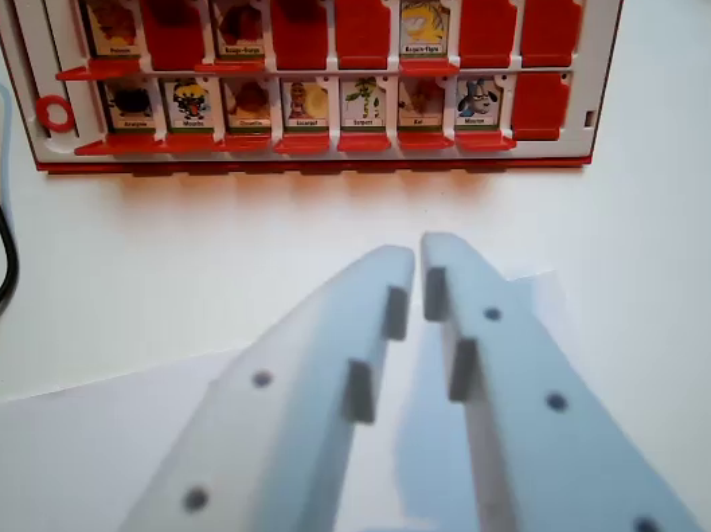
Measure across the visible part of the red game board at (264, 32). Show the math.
Physical size ≈ 30.2 cm
Edges: (0, 32), (614, 32)
Apparent size = 614 − 0 = 614 px
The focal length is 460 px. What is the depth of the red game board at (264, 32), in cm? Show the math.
Distance from the camera = focal length × physical size ÷ apparent size = 460 × 30.2 ÷ 614 = 22.6 cm
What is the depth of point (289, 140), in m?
0.25
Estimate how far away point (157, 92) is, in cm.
24.4
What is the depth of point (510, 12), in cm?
22.9
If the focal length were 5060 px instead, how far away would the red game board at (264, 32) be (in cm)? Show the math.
Distance from the camera = focal length × physical size ÷ apparent size = 5060 × 30.2 ÷ 614 = 248.9 cm
